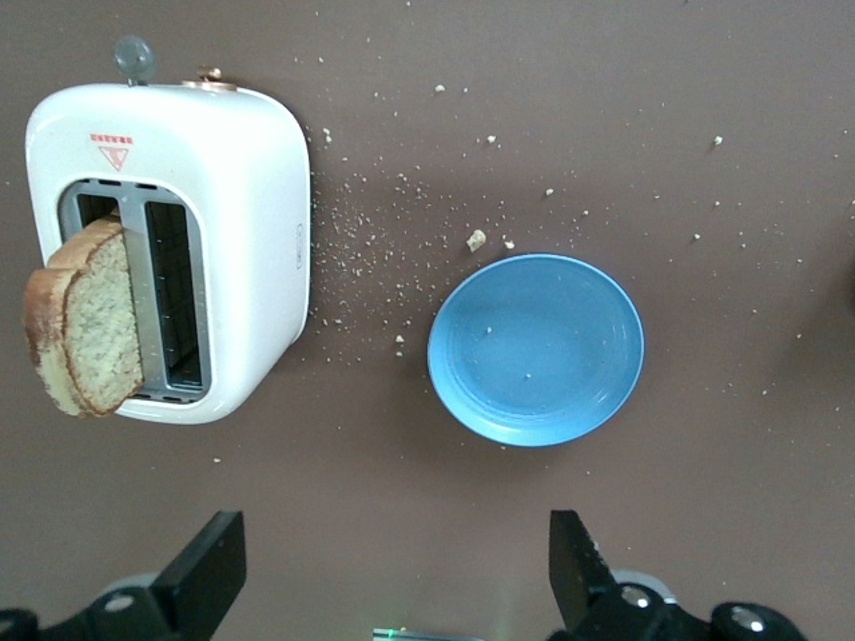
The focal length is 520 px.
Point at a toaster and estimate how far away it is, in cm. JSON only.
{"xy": [201, 160], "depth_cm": 29.2}
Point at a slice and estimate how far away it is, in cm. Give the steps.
Position in the image: (78, 303)
Opposite edges: (68, 241), (92, 415)
Size in pixels = √((92 - 68)² + (415 - 241)²) = 176 px
True size ≈ 10.1 cm
Depth = focal length × true size / size in pixels = 520 × 10.1 / 176 = 29.8 cm
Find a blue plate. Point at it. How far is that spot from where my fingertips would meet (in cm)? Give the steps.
Where the fingertips would meet: at (399, 522), depth ≈ 16.4 cm
Blue plate: at (536, 346), depth ≈ 49.3 cm
Forward = object depth - fingertip depth = 49.3 - 16.4 = 32.9 cm
Right of the fingertips ≈ 11.0 cm
Down from the fingertips ≈ -4.3 cm
Straight-line distance = √(forward² + right² + down²) = √(32.9² + 11.0² + (-4.3)²) = 35.0 cm
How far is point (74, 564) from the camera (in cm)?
65.7
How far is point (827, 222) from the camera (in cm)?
43.8
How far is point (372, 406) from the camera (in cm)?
53.8
